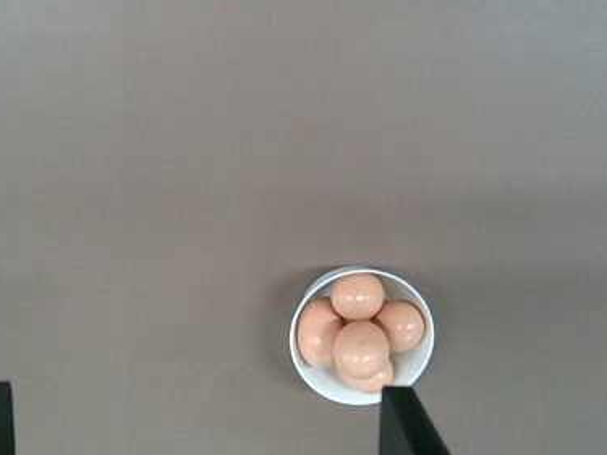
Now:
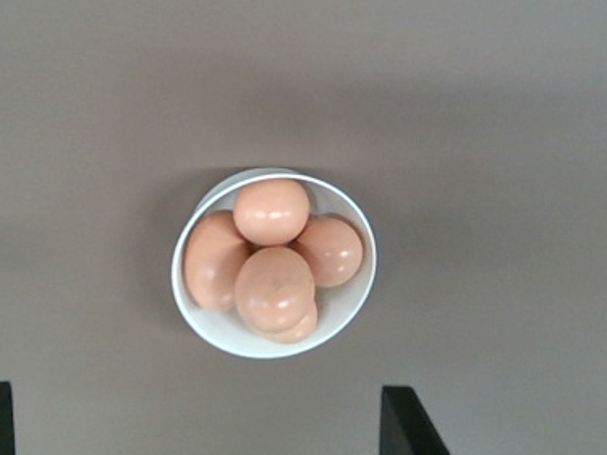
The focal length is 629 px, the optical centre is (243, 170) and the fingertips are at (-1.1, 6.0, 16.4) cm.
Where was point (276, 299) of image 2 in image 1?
[361, 354]
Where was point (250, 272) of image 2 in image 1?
[343, 337]
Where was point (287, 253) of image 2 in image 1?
[369, 324]
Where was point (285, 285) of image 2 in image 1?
[368, 345]
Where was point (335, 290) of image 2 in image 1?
[405, 354]
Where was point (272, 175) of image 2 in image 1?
[357, 271]
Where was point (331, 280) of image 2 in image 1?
[401, 346]
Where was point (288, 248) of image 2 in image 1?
[370, 321]
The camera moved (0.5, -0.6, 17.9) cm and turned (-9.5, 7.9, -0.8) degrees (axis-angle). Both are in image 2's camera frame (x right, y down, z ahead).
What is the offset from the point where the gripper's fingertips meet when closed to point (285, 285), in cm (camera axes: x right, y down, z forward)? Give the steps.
In image 1: (368, 345)
Lens distortion: small
With the camera's turn undone = (368, 345) rotated by (9.5, -7.9, 0.8) degrees = (275, 236)
Shift in y = 236 - 285 = -49 px
Pixels from centre = 236 - 170 = 66 px
Depth = (focal length × move down - pixels from centre × move ahead) / shift = (629 × (-0.6) - 66 × 17.9) / (-49) = (-377.4 - 1181.4) / (-49) = -1558.8 / (-49) = 31.8 cm
Right of the camera = (x - centre x) × depth / focal length = (285 - 243) × 31.8 / 629 = 2.1 cm
Down from the camera = (y - centre y) × depth / focal length = (285 - 170) × 31.8 / 629 = 5.8 cm
Offset = (right, down, depth) - fingertips = (2.1, 5.8, 31.8) - (-1.1, 6.0, 16.4) = (3.2, -0.2, 15.4) cm
If I closed now, would that point be between the fingertips? no
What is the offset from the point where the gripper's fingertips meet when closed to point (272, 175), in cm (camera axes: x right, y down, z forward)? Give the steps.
In image 1: (357, 271)
Lens distortion: small
With the camera's turn undone = (357, 271) rotated by (9.5, -7.9, 0.8) degrees = (267, 166)
Shift in y = 166 - 175 = -9 px, too small to triangulate
Depth by eye ≈ 33.8 cm
Right of the camera = (x - centre x) × depth / focal length = (272 - 243) × 33.8 / 629 = 1.6 cm
Down from the camera = (y - centre y) × depth / focal length = (175 - 170) × 33.8 / 629 = 0.3 cm
Offset = (right, down, depth) - fingertips = (1.6, 0.3, 33.8) - (-1.1, 6.0, 16.4) = (2.7, -5.7, 17.4) cm
If I closed now, would that point be between the fingertips? no
